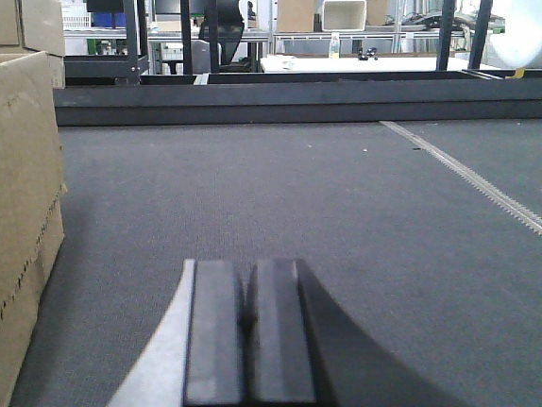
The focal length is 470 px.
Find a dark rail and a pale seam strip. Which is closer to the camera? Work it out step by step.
Dark rail: at (296, 99), depth ≈ 96.8 cm
Pale seam strip: at (466, 176), depth ≈ 68.2 cm
Depths: 68.2 < 96.8
Closer: pale seam strip
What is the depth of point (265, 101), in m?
0.966
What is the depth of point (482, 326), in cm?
37.0
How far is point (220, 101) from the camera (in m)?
0.961
